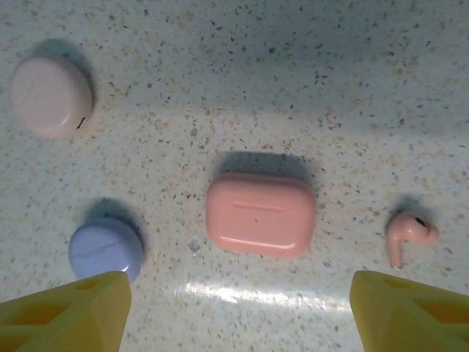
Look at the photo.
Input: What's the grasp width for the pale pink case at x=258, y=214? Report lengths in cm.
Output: Maybe 5.8 centimeters.
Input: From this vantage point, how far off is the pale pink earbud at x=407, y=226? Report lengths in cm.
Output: Close to 14.3 centimeters.
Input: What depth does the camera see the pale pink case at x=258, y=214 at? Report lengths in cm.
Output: Approximately 15.0 centimeters.
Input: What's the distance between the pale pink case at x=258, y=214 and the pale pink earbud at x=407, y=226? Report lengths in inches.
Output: I get 3.0 inches.
